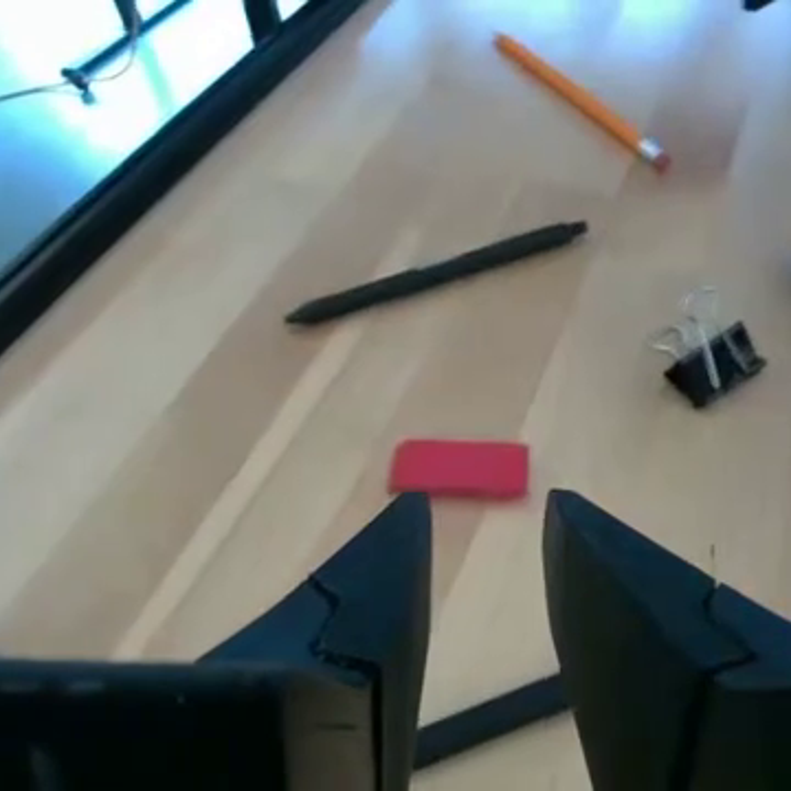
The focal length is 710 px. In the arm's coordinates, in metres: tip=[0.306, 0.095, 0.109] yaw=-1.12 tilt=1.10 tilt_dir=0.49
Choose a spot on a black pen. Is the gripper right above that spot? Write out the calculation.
Black pen: pixel (475, 719)
Where the gripper would land: (488, 758)
Offset right in the image: about -0.002 m
Offset up in the image: about 0.009 m
Image right, in the arm's axes = (cos(yaw), sin(yaw)) = (cos(-1.12), sin(-1.12)) = (0.436, -0.900)
Image up, in the arm's axes = (-sin(yaw), cos(yaw)) = (0.900, 0.436)
Move = offset right * image right + offset up * image up = -0.002 * (0.436, -0.900) + 0.009 * (0.900, 0.436) = (0.007, 0.006) m
Target = tip + move = (0.306, 0.095) + (0.007, 0.006) = (0.313, 0.101) m
Length of the move = sqrt(0.007^2 + 0.006^2) = 0.009 m
Lined up (within 0.02 m)? 0.009 < 0.02, so yes
